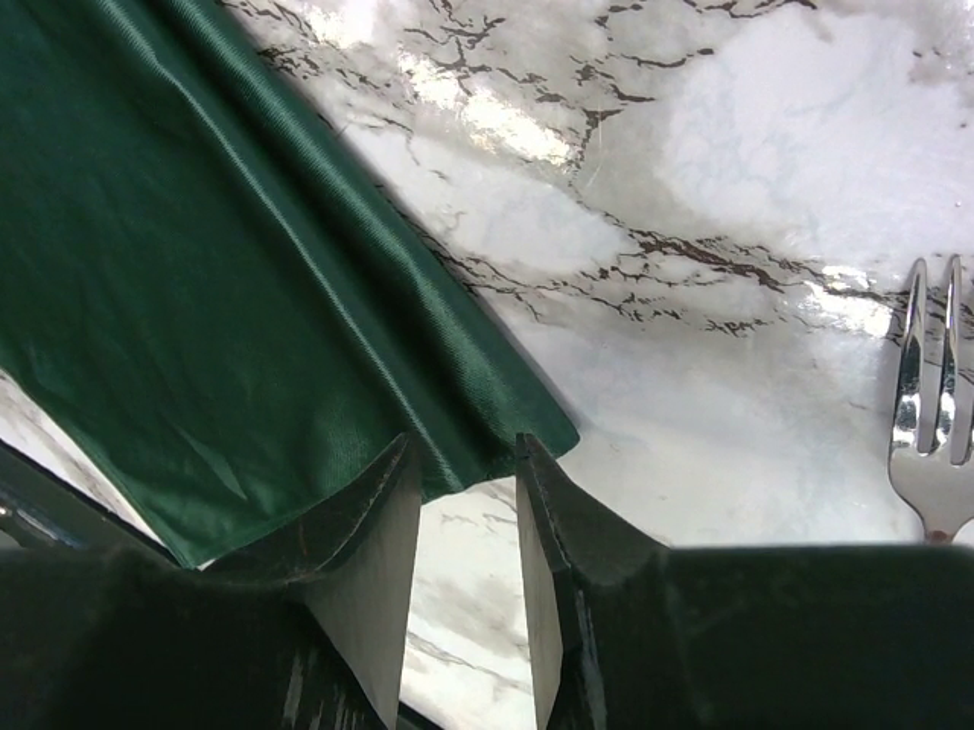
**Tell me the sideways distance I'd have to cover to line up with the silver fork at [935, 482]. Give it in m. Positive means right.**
0.102

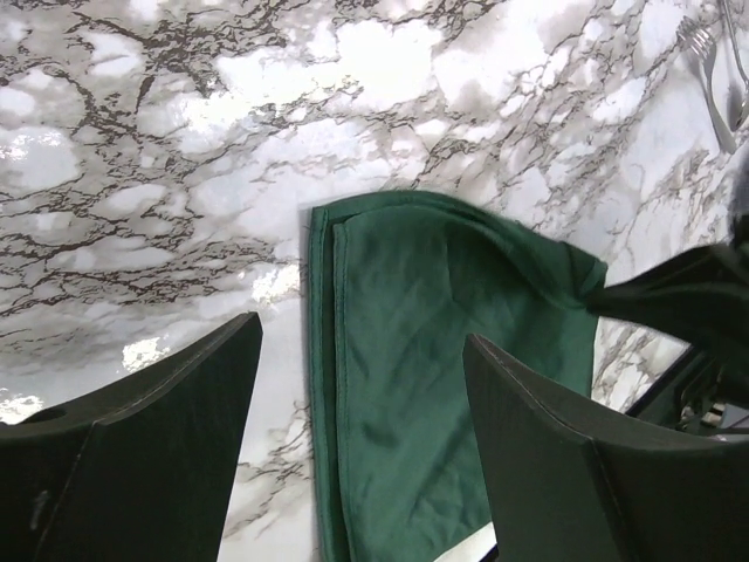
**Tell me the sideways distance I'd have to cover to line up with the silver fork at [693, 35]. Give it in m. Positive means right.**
0.276

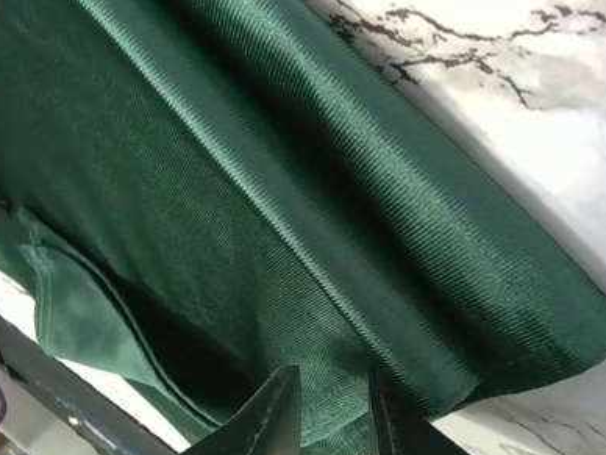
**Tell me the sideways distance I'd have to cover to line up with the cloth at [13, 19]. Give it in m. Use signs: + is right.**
-0.078

